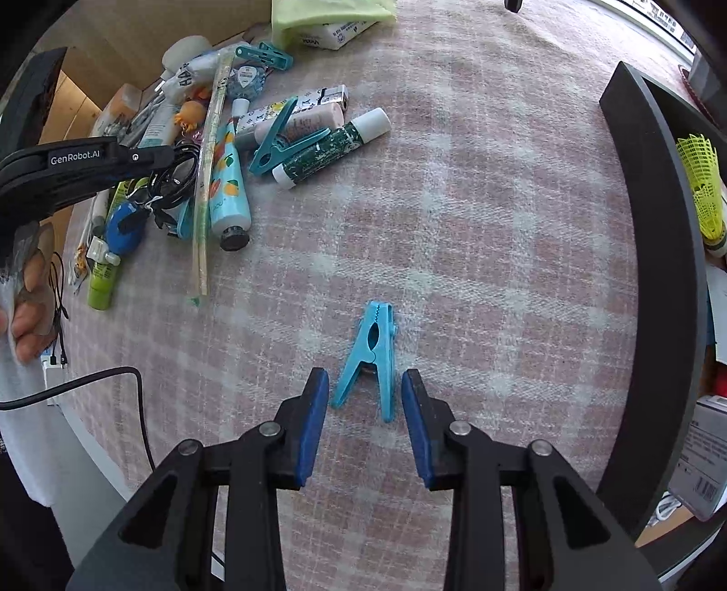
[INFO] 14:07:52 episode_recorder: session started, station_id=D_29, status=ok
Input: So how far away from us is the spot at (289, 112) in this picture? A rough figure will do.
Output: Looks like 5 in.
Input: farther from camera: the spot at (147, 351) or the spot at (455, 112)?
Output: the spot at (147, 351)
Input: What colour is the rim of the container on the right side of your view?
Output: The container's rim is black.
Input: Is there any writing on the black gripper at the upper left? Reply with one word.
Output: Yes
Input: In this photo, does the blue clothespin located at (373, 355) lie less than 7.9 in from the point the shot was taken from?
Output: yep
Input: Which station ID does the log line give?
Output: The log line gives the station ID as D_29.
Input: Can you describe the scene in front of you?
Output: A table covered with a checked cloth has a clothespin standing on it between two gripper fingers. At the upper left is a cluttered pile of tubes, cables and other small items, next to part of another black gripper. A dark-rimmed container holding various things is on the right.
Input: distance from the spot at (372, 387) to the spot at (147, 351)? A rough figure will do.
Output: Somewhere around 7 in.
